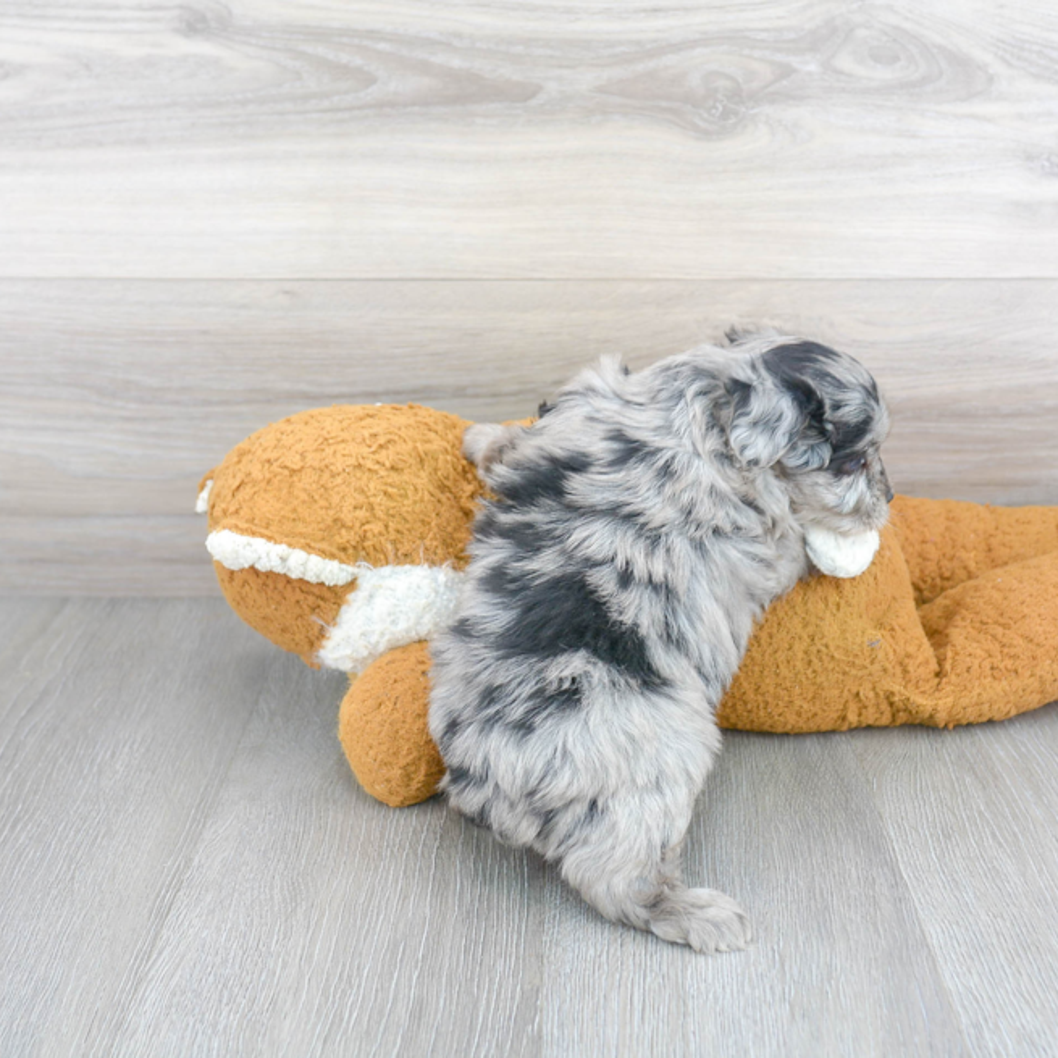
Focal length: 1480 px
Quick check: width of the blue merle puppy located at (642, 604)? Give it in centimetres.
About 12.5 centimeters.

